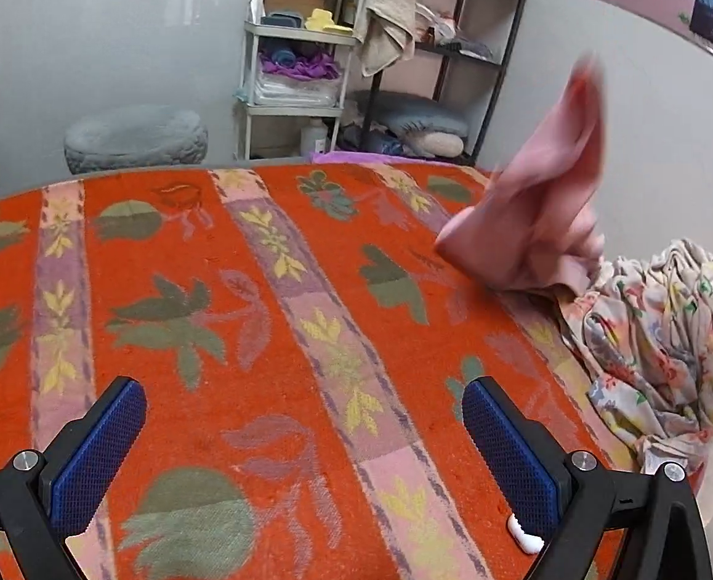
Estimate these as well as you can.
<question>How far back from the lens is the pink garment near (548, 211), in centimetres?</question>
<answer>30 centimeters.</answer>
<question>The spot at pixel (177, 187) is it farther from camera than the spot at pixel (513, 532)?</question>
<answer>Yes.</answer>
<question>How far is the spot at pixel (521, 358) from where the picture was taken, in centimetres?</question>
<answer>37 centimeters.</answer>
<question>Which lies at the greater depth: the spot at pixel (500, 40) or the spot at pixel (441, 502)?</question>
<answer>The spot at pixel (500, 40).</answer>
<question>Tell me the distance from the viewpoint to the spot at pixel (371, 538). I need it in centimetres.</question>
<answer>22 centimeters.</answer>
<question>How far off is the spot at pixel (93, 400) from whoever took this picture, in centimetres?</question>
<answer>23 centimeters.</answer>
